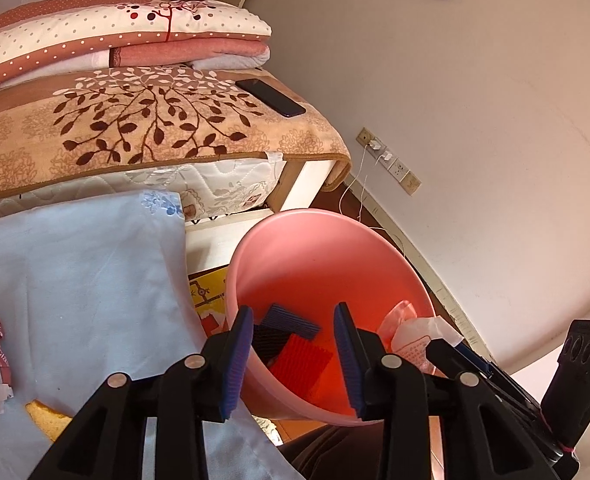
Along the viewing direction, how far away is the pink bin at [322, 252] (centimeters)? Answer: Approx. 32.0 centimeters.
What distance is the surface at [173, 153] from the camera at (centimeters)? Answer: Approx. 33.4 centimeters.
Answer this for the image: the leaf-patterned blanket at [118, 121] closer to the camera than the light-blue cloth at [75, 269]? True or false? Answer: False.
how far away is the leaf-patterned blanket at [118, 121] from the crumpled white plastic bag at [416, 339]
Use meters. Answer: Approx. 0.429 meters.
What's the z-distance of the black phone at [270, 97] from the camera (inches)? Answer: Approx. 19.3 inches.
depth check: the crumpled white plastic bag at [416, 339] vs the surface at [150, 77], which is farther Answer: The surface at [150, 77].
